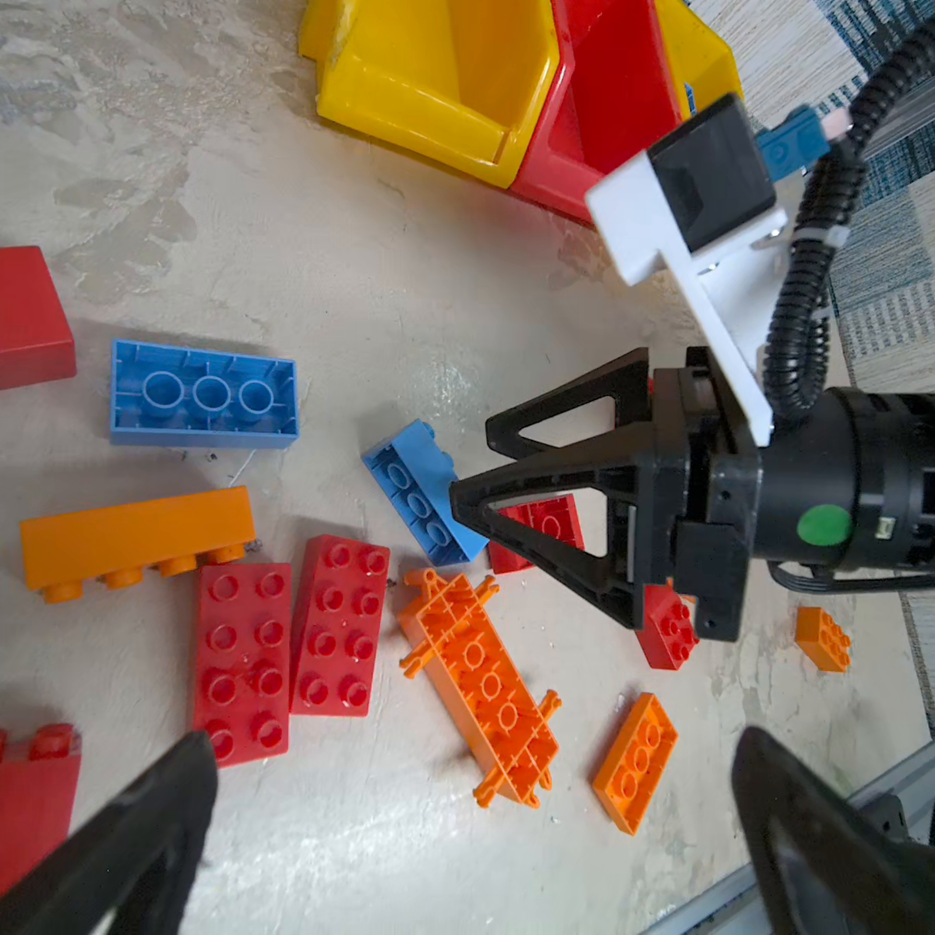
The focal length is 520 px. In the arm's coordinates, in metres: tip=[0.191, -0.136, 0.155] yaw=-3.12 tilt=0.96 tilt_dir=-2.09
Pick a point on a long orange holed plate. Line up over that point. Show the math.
Long orange holed plate: at (487, 689)
Where the gripper would land: (279, 694)
Offset right in the picture ≈ 0.095 m
Offset up in the picture ≈ -0.004 m
Picture right, in the arm's axes = (cos(yaw), sin(yaw)) = (cos(-3.12), sin(-3.12)) = (-1.000, -0.022)
Picture up, in the arm's axes = (-sin(yaw), cos(yaw)) = (0.022, -1.000)
Move = offset right × picture right + offset up × picture up = 0.095 × (-1.000, -0.022) + (-0.004) × (0.022, -1.000) = (-0.095, 0.002) m
Target = tip + move = (0.191, -0.136) + (-0.095, 0.002) = (0.096, -0.134) m
Distance to move = √((-0.095)² + 0.002²) = 0.095 m
Already lined up (within 0.02 m)? 0.095 ≥ 0.02, so no
